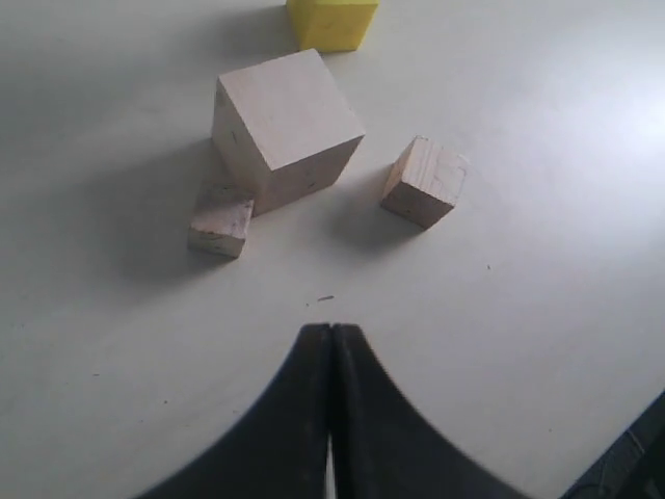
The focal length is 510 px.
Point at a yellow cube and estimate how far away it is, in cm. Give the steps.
Position in the image: (326, 25)
Endpoints: (294, 25), (368, 25)
Span in the image = 368 - 294 = 74 px
Physical span ≈ 6.8 cm
Distance = focal length * physical span / span in the image = 510 * 6.8 / 74 = 46.9 cm
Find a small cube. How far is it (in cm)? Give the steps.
Position in the image: (423, 187)
Endpoints: (407, 218), (443, 148)
Span in the image = sqrt((443 - 407)^2 + (218 - 148)^2) = 79 px
Physical span ≈ 6.5 cm
Distance = focal length * physical span / span in the image = 510 * 6.5 / 79 = 42.0 cm
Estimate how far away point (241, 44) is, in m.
0.47
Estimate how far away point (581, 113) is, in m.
0.55
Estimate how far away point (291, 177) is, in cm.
36.7
